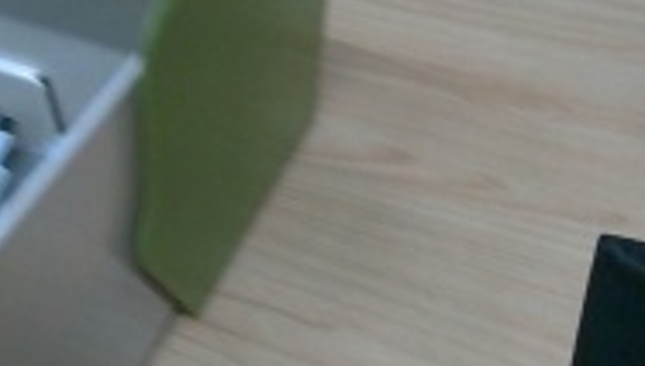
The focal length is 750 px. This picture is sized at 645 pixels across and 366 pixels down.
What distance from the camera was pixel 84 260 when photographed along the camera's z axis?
0.560ft

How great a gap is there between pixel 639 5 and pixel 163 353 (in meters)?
0.313

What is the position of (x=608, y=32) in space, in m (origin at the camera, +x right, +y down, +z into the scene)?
(0.138, -0.072, 0.401)

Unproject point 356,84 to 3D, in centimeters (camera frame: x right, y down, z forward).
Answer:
(1.4, -4.5, 35.8)

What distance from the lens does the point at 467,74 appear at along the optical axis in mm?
369

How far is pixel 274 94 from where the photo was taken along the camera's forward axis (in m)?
0.264

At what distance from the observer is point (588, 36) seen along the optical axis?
1.305 ft

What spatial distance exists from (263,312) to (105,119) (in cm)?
12.2

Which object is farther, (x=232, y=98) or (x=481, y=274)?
(x=481, y=274)

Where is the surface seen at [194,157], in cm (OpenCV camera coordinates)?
(-3.6, -0.7, 20.8)

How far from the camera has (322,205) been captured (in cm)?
30.1

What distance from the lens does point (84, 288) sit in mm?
175

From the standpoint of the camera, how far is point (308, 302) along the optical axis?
0.266 m

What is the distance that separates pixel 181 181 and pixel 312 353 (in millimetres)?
83

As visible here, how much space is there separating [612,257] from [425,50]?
0.298m

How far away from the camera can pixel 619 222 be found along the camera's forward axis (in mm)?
308

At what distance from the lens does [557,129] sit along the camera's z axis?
345 millimetres

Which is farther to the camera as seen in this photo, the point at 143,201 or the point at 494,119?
the point at 494,119

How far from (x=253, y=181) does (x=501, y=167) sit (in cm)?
11.2

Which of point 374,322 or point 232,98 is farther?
point 374,322

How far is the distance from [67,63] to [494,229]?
0.565ft

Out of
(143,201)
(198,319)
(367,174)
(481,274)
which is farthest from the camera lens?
(367,174)

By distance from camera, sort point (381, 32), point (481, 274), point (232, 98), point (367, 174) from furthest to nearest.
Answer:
point (381, 32), point (367, 174), point (481, 274), point (232, 98)
